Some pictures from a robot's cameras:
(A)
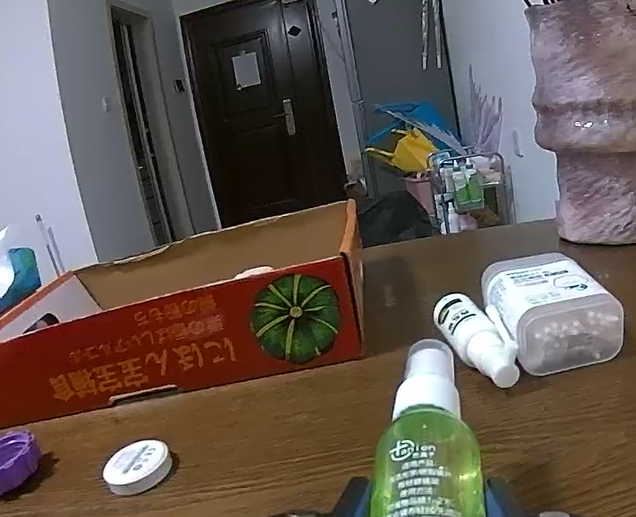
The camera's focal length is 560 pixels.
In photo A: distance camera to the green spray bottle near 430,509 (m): 0.1
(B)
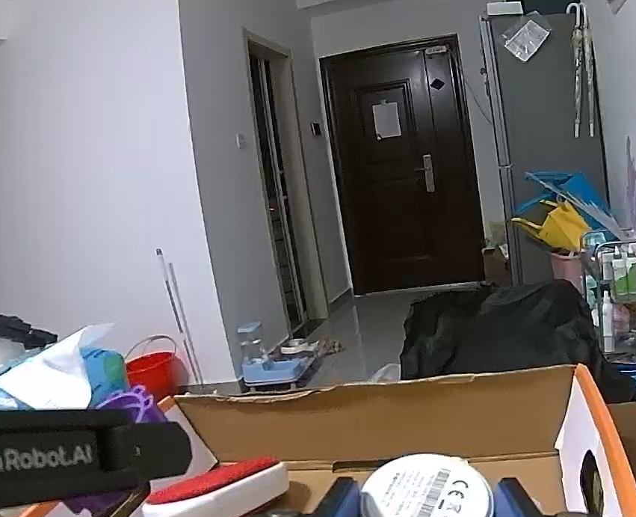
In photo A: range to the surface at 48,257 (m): 2.8
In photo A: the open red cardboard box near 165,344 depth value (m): 0.4
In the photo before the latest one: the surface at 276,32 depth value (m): 4.6
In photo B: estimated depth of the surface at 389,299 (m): 4.5
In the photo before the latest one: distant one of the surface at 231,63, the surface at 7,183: surface at 231,63
